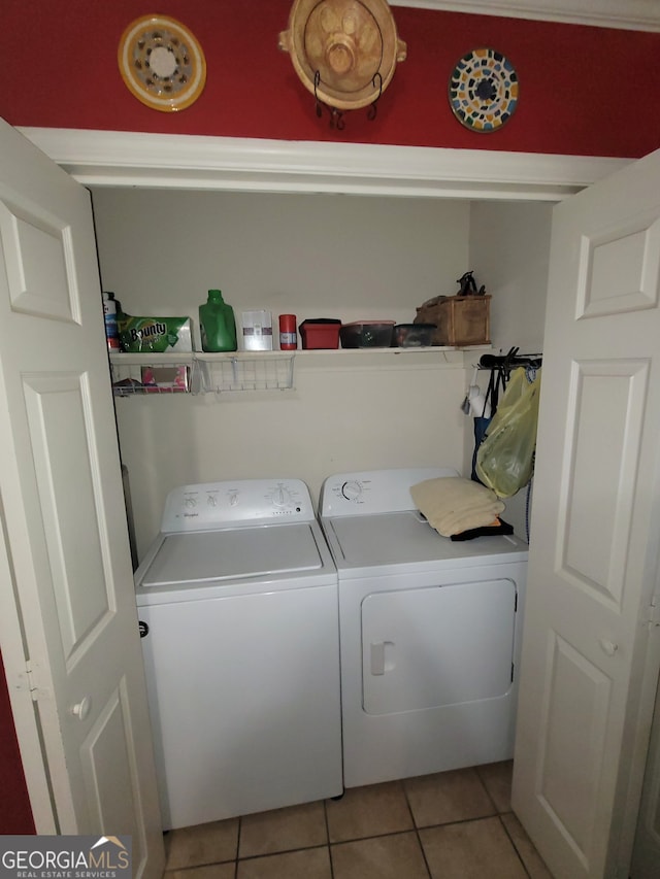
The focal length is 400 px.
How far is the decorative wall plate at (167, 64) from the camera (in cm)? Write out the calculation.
Edge pixels: (162, 15), (162, 112)
Actual span: about 22.0 cm
Span in pixels = 112 - 15 = 97 px
Distance = focal length * actual span / span in pixels = 400 * 22.0 / 97 = 90.7 cm
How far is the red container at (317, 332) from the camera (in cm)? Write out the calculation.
Edge pixels: (298, 327), (341, 327)
Actual span: about 19.3 cm
Span in pixels = 341 - 298 = 43 px
Distance = focal length * actual span / span in pixels = 400 * 19.3 / 43 = 179.5 cm
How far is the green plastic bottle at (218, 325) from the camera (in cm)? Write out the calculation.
Edge pixels: (215, 289), (220, 352)
Actual span: about 27.4 cm
Span in pixels = sqrt((220 - 215)^2 + (352 - 289)^2) = 63 px
Distance = focal length * actual span / span in pixels = 400 * 27.4 / 63 = 174.0 cm
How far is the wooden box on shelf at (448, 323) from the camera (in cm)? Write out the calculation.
Edge pixels: (413, 321), (489, 317)
Actual span: about 34.6 cm
Span in pixels = sqrt((489 - 413)^2 + (321 - 317)^2) = 76 px
Distance = focal length * actual span / span in pixels = 400 * 34.6 / 76 = 182.1 cm
